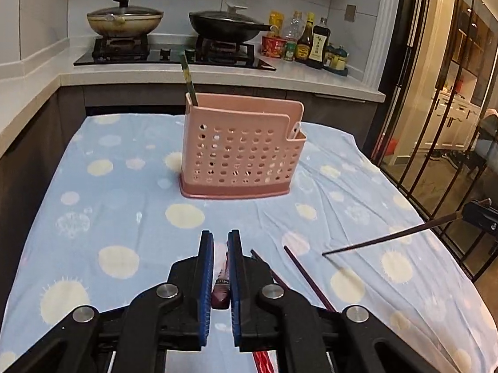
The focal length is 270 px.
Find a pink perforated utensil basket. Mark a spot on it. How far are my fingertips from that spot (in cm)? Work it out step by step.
Where the fingertips would meet: pixel (219, 238), depth ≈ 13.1 cm
Pink perforated utensil basket: pixel (242, 146), depth ≈ 37.7 cm
Forward = object depth - fingertip depth = 37.7 - 13.1 = 24.6 cm
Right of the fingertips ≈ 3.1 cm
Down from the fingertips ≈ -6.4 cm
Total distance = √(forward² + right² + down²) = √(24.6² + 3.1² + (-6.4)²) = 25.6 cm
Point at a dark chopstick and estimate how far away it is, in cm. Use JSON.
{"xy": [316, 290], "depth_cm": 29.3}
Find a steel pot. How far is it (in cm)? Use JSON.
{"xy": [126, 20], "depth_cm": 84.8}
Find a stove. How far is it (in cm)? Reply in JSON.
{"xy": [107, 52], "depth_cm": 93.6}
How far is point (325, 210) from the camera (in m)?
0.428
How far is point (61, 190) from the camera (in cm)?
37.4
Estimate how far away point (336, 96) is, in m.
1.017
